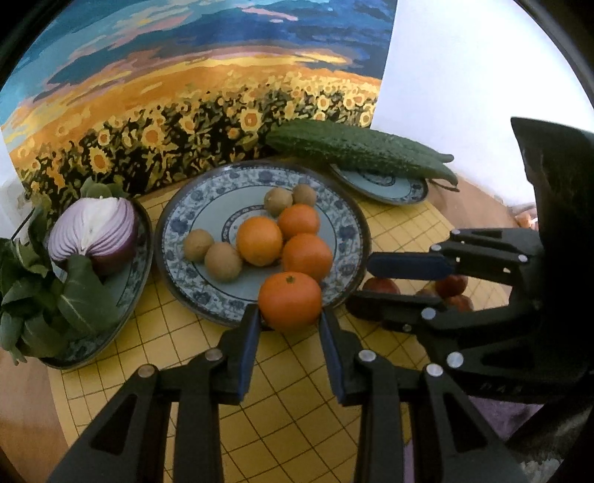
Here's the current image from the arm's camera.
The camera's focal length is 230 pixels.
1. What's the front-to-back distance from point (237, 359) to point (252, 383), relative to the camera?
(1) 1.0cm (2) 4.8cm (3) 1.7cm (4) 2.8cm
2
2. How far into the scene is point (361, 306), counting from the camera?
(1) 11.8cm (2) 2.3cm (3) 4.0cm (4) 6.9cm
1
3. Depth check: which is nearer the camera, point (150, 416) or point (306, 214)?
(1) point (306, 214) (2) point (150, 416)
2
